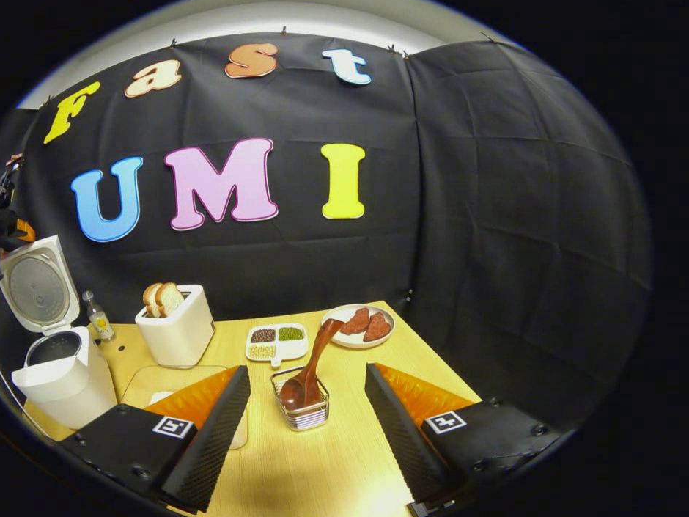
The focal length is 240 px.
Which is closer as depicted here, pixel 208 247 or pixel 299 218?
pixel 208 247

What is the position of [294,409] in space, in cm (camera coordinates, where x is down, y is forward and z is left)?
(25.3, 27.5, 6.3)

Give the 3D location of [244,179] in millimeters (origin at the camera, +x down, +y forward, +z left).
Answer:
(-295, 672, 312)

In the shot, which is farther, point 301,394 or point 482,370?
point 482,370

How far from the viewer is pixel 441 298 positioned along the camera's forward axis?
0.922 m

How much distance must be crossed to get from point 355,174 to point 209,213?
1.738 feet

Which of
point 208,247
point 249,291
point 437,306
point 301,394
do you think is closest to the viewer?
point 301,394

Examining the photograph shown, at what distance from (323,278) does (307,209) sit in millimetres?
291

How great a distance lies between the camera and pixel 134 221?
53.2 centimetres

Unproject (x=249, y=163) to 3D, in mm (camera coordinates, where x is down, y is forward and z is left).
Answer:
(-354, 664, 295)

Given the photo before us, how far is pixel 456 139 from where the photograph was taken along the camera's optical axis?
0.752 meters

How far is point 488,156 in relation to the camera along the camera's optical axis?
2.174 ft

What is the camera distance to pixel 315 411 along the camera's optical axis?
0.290 m

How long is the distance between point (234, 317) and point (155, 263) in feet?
1.186

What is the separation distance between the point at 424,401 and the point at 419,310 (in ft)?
3.281

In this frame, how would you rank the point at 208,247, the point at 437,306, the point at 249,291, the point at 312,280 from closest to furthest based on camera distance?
the point at 208,247 → the point at 249,291 → the point at 312,280 → the point at 437,306

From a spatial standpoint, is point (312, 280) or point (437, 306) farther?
point (437, 306)

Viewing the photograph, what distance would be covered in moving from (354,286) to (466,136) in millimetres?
829

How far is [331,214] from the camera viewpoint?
2.687ft

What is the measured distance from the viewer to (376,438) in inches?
11.23

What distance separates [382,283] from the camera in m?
0.985

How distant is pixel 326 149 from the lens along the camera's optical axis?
2.468 ft

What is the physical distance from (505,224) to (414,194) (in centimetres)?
41.9
